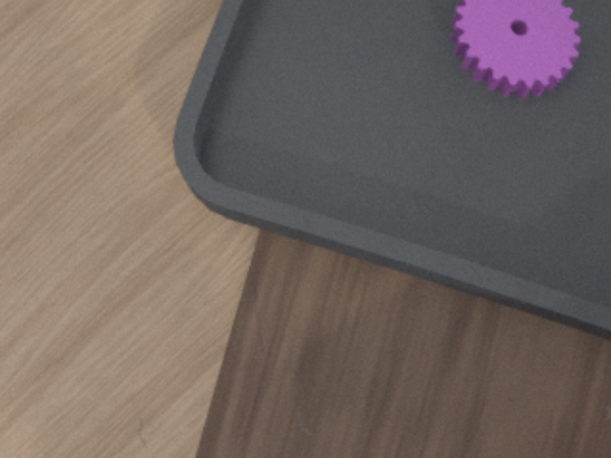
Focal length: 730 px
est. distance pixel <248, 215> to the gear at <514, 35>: 0.120 meters
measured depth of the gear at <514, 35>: 0.261 meters
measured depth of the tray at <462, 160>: 0.263 meters
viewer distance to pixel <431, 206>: 0.260 meters
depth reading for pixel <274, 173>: 0.263 meters
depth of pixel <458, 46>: 0.265 meters
